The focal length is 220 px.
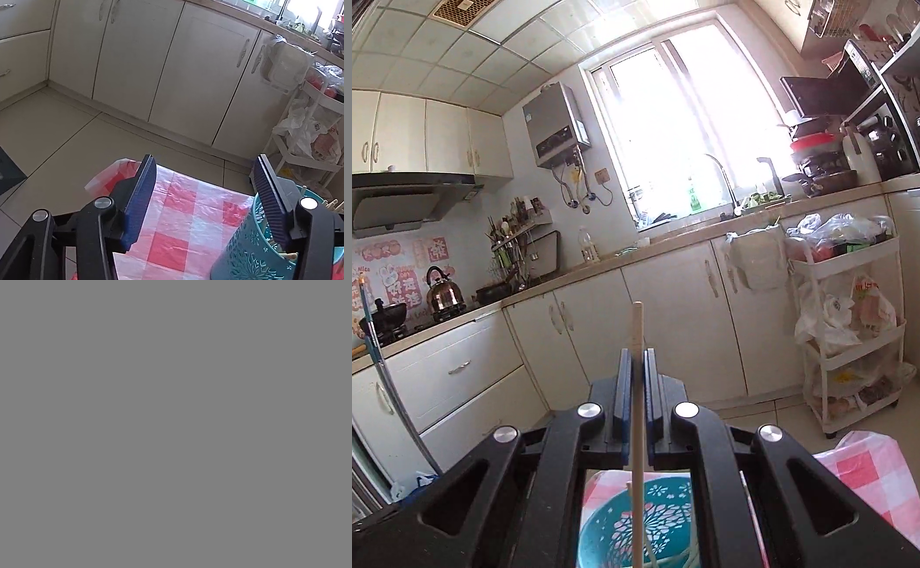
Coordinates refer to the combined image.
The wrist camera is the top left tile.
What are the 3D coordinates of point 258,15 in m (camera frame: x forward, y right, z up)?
(1.227, 0.564, 0.814)

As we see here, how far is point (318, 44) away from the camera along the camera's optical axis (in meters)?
0.809

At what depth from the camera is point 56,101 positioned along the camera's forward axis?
49.16 inches

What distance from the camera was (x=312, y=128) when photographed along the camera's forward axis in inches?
30.87

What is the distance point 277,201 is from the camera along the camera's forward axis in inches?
3.25

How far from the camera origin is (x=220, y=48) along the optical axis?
948 millimetres

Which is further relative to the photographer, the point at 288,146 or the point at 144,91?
the point at 144,91

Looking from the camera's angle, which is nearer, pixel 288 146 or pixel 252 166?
pixel 288 146

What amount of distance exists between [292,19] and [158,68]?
3.327 feet

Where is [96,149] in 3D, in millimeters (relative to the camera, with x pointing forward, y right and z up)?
(1065, -373, -55)

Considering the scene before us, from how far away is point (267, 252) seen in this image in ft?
0.580

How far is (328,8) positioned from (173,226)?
1722 millimetres

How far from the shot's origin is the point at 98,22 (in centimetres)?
101.7

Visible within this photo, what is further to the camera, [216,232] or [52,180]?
[52,180]

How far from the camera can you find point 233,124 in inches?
44.33

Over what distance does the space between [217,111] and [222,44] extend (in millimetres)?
341

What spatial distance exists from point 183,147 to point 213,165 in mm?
202
